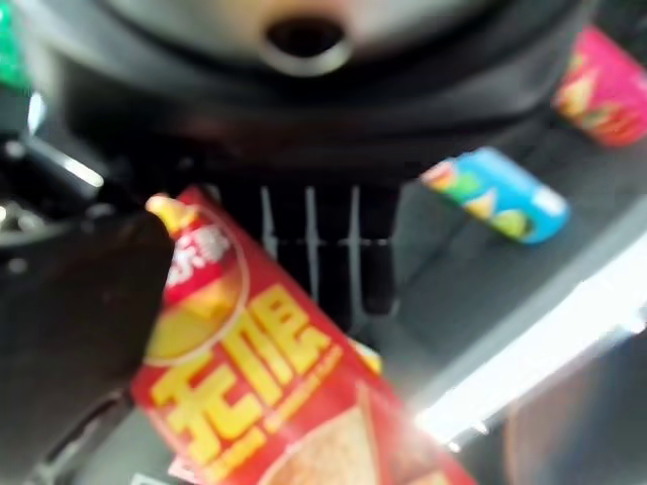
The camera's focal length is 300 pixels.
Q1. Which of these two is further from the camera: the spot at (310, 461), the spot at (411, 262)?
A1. The spot at (411, 262)

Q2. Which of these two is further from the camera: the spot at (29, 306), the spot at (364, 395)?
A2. The spot at (364, 395)

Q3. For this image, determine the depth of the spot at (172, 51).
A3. Approx. 4.4 centimetres

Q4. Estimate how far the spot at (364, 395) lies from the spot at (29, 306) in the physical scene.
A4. Approx. 7.1 centimetres

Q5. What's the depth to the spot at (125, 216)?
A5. Approx. 6.0 centimetres

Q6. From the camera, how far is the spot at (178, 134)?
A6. Approx. 5.5 centimetres

